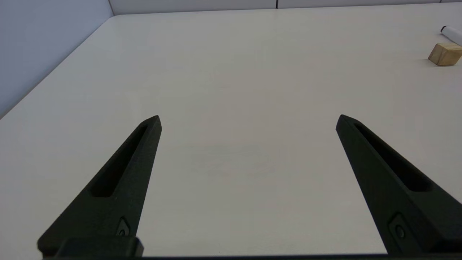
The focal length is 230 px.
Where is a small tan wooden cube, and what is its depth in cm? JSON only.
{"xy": [446, 52], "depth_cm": 33.4}
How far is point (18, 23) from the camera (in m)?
0.315
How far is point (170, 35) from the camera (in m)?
0.469
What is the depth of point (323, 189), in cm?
19.7
